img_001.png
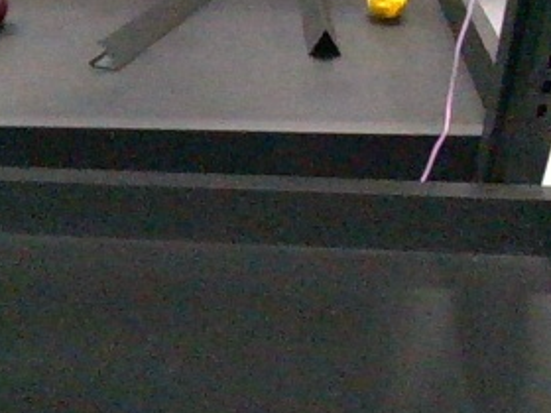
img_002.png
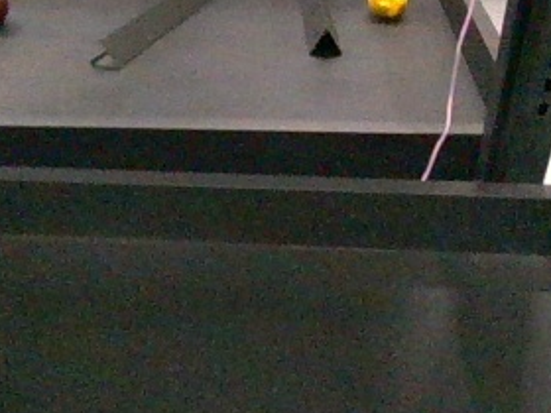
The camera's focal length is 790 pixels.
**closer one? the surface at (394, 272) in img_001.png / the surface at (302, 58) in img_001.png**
The surface at (394, 272) in img_001.png sits closer.

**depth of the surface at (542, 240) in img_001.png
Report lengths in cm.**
Maybe 80.3 centimeters.

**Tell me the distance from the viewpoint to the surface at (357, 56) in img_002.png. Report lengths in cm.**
118.7 centimeters, roughly.

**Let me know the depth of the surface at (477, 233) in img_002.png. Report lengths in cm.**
About 80.0 centimeters.

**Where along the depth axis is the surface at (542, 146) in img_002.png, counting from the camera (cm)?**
Close to 78.8 centimeters.

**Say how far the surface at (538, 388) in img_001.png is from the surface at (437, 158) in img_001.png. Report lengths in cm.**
Estimated: 29.5 centimeters.

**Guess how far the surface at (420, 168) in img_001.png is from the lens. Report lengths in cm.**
About 87.9 centimeters.

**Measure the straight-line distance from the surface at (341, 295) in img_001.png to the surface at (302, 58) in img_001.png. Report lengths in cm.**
Roughly 54.0 centimeters.

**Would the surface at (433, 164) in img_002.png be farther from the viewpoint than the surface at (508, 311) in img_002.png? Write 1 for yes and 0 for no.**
1

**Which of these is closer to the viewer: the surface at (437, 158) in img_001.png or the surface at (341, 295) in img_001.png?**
The surface at (341, 295) in img_001.png is nearer.

